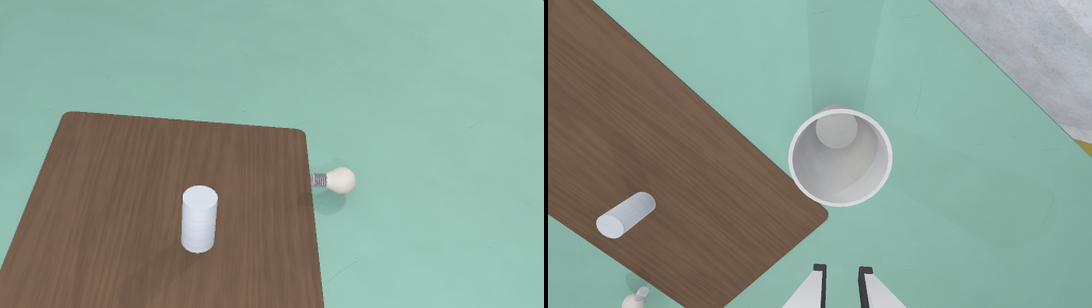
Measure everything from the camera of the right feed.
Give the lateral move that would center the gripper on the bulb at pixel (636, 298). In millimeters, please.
Left 270 millimeters

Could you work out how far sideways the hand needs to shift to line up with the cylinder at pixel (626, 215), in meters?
Left 0.229 meters

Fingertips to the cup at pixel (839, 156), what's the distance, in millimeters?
142 millimeters

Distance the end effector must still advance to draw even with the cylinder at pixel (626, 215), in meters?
0.121 meters

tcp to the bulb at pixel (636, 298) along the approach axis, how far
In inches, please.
5.7 inches

